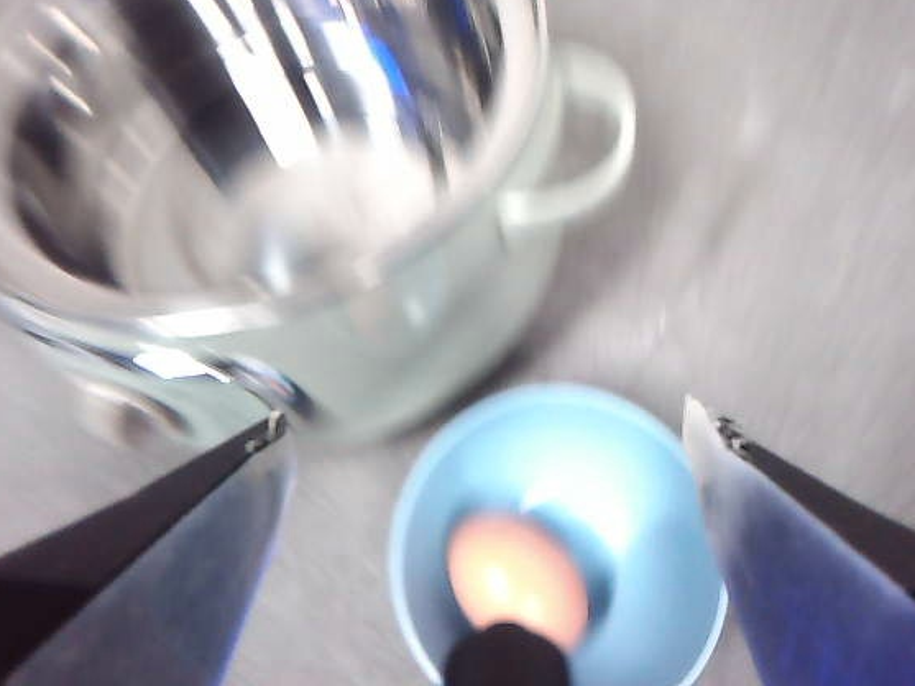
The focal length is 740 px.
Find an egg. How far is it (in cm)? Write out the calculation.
Position in the image: (511, 571)
Opposite edges: (447, 558), (587, 596)
Size in the image = sqrt((587 - 447)**2 + (596 - 558)**2) = 145 px
Actual size ~ 5.5 cm
Depth = focal length * actual size / size in the image = 740 * 5.5 / 145 = 28.1 cm
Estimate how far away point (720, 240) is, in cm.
38.3
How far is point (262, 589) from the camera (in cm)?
10.7
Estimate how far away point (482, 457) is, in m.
0.303
